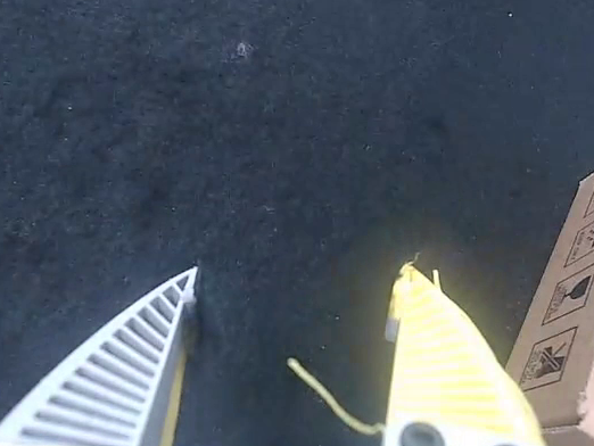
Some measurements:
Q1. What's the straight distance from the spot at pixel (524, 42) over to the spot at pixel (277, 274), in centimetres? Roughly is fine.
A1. roughly 21 centimetres

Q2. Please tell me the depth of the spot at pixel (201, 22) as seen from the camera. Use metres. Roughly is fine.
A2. roughly 0.24 metres

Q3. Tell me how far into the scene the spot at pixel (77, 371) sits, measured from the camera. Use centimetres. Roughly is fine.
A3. roughly 9 centimetres

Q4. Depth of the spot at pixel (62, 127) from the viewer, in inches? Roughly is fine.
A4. roughly 8 inches

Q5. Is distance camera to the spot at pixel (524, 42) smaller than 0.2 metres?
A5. no

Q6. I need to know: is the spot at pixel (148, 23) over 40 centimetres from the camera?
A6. no

